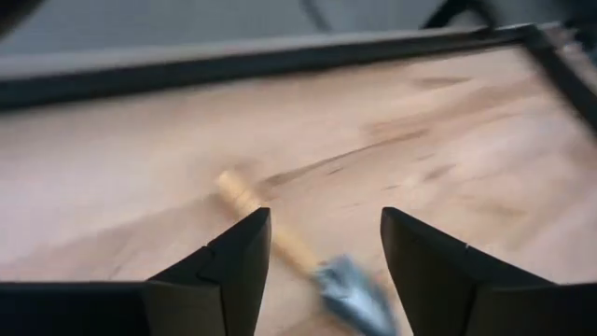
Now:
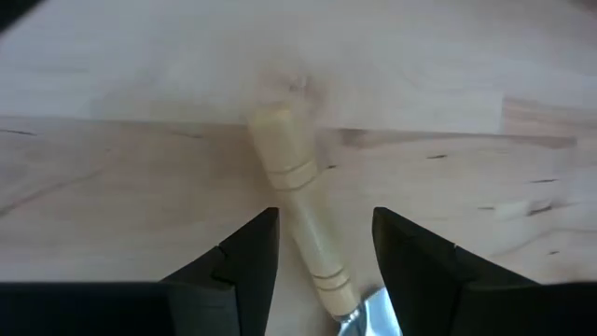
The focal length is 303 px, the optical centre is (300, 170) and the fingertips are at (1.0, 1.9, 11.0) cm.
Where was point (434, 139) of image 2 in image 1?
[327, 163]
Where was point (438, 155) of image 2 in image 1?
[335, 170]
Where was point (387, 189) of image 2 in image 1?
[313, 198]
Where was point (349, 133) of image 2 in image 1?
[275, 178]
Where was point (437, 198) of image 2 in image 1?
[349, 193]
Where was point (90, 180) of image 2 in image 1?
[150, 243]
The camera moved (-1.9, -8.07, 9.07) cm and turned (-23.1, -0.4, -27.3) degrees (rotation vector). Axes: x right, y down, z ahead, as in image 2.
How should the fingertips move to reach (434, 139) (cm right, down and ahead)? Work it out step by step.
In image 1: (327, 163)
Lens distortion: small
Corrected for the turn = (327, 163) rotated by (23.1, 0.4, 27.3) degrees = (362, 53)
Disparity in y = 53 − 139 = -86 px
Pixels from centre = 53 − 170 = -117 px
Depth = (focal length × move down − pixels from centre × move ahead) / disparity = (303 × (-8.07) − (-117) × 9.07) / (-86) = (-2445.21 − (-1061.19)) / (-86) = -1384.02 / (-86) = 16.1 cm
Right of the camera = (x − centre x) × depth / focal length = (434 − 300) × 16.1 / 303 = 7.1 cm
Down from the camera = (y − centre y) × depth / focal length = (139 − 170) × 16.1 / 303 = -1.6 cm
From the fingertips = (right, down, depth) − fingertips = (7.1, -1.6, 16.1) − (1.0, 1.9, 11.0) = (6.1, -3.5, 5.1) cm
Between the fingers? no
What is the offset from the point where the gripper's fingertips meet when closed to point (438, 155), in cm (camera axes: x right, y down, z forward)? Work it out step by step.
In image 1: (335, 170)
Lens distortion: small
Corrected for the turn = (335, 170) rotated by (23.1, 0.4, 27.3) degrees = (366, 65)
Disparity in y = 65 − 155 = -90 px
Pixels from centre = 65 − 170 = -105 px
Depth = (focal length × move down − pixels from centre × move ahead) / disparity = (303 × (-8.07) − (-105) × 9.07) / (-90) = (-2445.21 − (-952.35)) / (-90) = -1492.86 / (-90) = 16.6 cm
Right of the camera = (x − centre x) × depth / focal length = (438 − 300) × 16.6 / 303 = 7.6 cm
Down from the camera = (y − centre y) × depth / focal length = (155 − 170) × 16.6 / 303 = -0.8 cm
From the fingertips = (right, down, depth) − fingertips = (7.6, -0.8, 16.6) − (1.0, 1.9, 11.0) = (6.6, -2.7, 5.6) cm
Between the fingers? no
